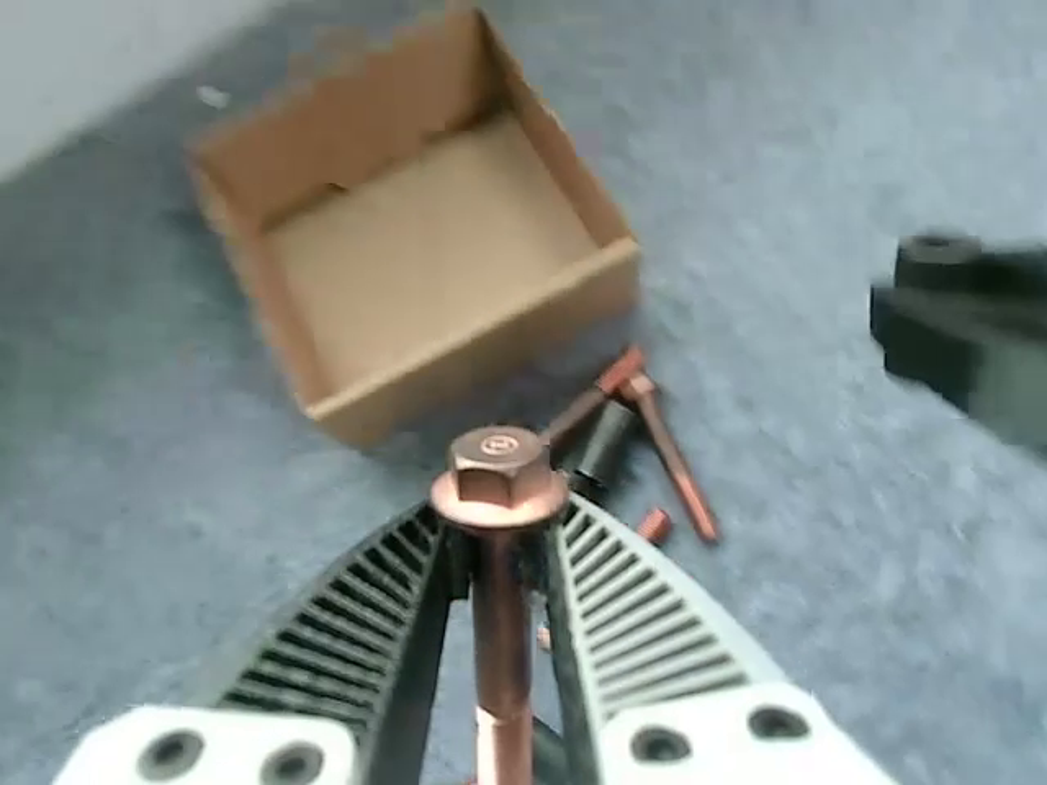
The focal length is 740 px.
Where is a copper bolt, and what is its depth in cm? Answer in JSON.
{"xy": [638, 391], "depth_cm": 31.9}
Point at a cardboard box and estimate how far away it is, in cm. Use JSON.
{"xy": [416, 224], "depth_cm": 37.3}
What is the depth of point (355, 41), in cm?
41.7
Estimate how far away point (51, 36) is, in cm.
38.1
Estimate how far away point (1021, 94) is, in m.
0.350
